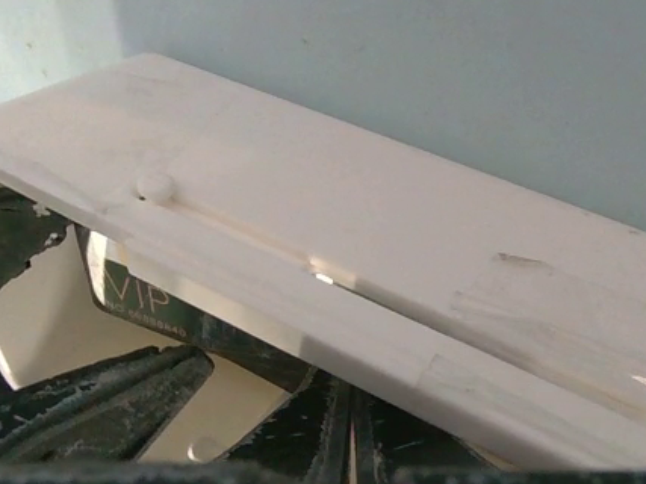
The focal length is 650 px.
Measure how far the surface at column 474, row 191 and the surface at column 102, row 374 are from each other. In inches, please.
Roughly 3.0in.
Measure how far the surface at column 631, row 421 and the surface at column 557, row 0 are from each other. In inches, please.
Roughly 2.7in.
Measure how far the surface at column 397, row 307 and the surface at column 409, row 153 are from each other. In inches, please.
Roughly 1.7in.
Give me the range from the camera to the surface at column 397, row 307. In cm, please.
The camera is 10.1cm from the surface at column 397, row 307.
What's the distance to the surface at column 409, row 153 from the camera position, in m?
Estimated at 0.134m.
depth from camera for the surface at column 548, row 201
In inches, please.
Looks like 4.9in.
